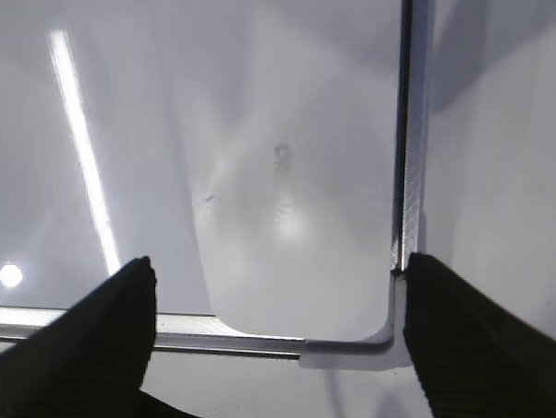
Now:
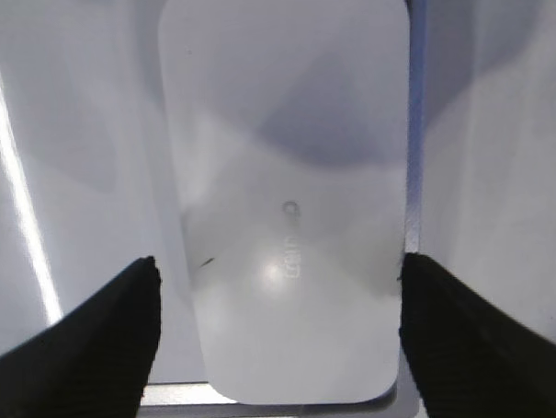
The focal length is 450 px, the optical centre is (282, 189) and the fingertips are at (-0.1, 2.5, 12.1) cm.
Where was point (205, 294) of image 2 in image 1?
[208, 229]
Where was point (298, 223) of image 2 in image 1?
[291, 168]
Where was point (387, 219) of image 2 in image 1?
[378, 173]
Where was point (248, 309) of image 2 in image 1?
[248, 247]
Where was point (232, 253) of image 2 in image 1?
[233, 194]
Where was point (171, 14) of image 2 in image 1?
out of view
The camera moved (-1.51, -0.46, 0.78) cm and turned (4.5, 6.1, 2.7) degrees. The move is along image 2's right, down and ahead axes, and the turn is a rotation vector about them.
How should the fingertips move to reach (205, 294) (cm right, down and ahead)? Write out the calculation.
In image 1: (208, 229)
Lens distortion: small
With the camera's turn undone = (208, 229) rotated by (-4.5, -6.1, -2.7) degrees = (160, 271)
Parallax in x = 160 - 205 = -45 px
Pixels from centre = 160 - 282 = -122 px
Depth = (focal length * move right - pixels from centre * move ahead) / parallax = (450 * (-1.51) - (-122) * 0.78) / (-45) = (-679.5 - (-95.16)) / (-45) = -584.34 / (-45) = 13.0 cm
Right of the camera = (x - centre x) * depth / focal length = (205 - 282) * 13.0 / 450 = -2.2 cm
Down from the camera = (y - centre y) * depth / focal length = (294 - 189) * 13.0 / 450 = 3.0 cm
From the fingertips = (right, down, depth) - fingertips = (-2.2, 3.0, 13.0) - (-0.1, 2.5, 12.1) = (-2.1, 0.5, 0.9) cm
If I closed now, would that point be between the fingertips? maybe
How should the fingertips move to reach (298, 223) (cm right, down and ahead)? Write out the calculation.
In image 1: (291, 168)
Lens distortion: small
With the camera's turn undone = (291, 168) rotated by (-4.5, -6.1, -2.7) degrees = (243, 204)
Parallax in x = 243 - 298 = -55 px
Pixels from centre = 243 - 282 = -39 px
Depth = (focal length * move right - pixels from centre * move ahead) / parallax = (450 * (-1.51) - (-39) * 0.78) / (-55) = (-679.5 - (-30.42)) / (-55) = -649.08 / (-55) = 11.8 cm
Right of the camera = (x - centre x) * depth / focal length = (298 - 282) * 11.8 / 450 = 0.4 cm
Down from the camera = (y - centre y) * depth / focal length = (223 - 189) * 11.8 / 450 = 0.9 cm
From the fingertips = (right, down, depth) - fingertips = (0.4, 0.9, 11.8) - (-0.1, 2.5, 12.1) = (0.5, -1.6, -0.3) cm
If I closed now, would that point be between the fingertips? maybe
